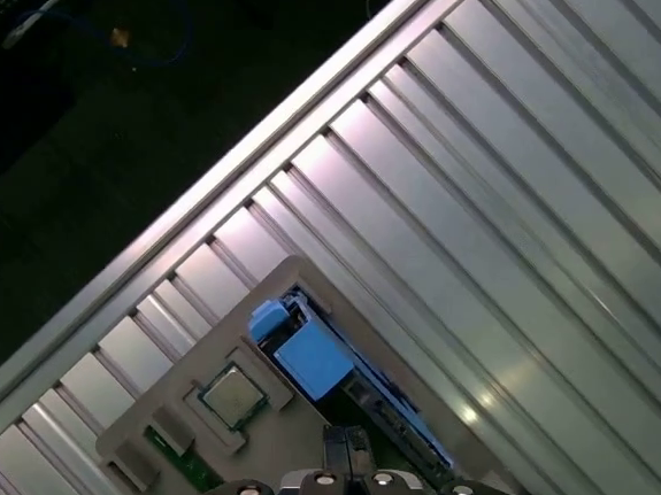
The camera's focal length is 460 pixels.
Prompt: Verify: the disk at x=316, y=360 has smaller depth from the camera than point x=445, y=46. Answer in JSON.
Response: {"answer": true}

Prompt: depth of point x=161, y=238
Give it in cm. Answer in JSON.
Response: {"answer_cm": 33.5}

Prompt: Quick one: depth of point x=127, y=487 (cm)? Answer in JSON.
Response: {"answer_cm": 29.8}

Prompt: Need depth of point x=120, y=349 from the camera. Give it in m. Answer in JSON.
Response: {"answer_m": 0.331}

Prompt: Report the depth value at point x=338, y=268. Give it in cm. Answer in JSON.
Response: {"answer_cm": 34.1}

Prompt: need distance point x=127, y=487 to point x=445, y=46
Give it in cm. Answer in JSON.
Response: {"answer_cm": 39.0}

